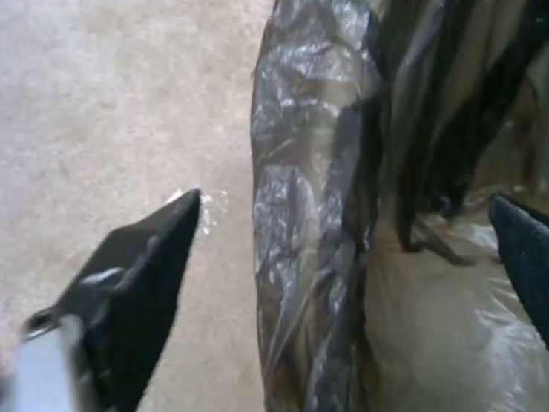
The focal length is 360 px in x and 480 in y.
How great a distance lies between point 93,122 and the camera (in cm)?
39.6

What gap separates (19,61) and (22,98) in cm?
4.0

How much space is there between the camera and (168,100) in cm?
39.9

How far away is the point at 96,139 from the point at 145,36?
4.19 inches

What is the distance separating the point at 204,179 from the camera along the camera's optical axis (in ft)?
1.223

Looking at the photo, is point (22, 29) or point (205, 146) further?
point (22, 29)

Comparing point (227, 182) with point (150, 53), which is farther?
point (150, 53)

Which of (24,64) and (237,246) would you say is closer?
(237,246)

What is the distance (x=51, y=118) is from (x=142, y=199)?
0.126 metres

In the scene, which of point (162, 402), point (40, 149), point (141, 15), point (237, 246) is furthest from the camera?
point (141, 15)

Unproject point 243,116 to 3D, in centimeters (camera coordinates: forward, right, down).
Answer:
(39.2, -3.2, -7.1)

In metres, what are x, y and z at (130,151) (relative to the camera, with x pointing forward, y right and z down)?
(0.385, -0.147, -0.042)

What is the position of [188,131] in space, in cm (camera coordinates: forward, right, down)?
(38.8, -8.9, -5.9)

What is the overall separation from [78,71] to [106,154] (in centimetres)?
9.0

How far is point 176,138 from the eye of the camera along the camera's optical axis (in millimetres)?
386

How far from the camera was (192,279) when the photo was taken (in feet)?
1.120

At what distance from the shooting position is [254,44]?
41.8 centimetres

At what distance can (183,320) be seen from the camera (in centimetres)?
33.1

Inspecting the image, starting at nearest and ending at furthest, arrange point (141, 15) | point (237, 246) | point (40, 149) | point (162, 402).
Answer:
point (162, 402), point (237, 246), point (40, 149), point (141, 15)

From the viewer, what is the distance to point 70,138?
0.392 m

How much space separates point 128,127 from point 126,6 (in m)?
0.127

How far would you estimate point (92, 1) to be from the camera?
0.447 m

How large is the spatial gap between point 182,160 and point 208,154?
1.08 inches
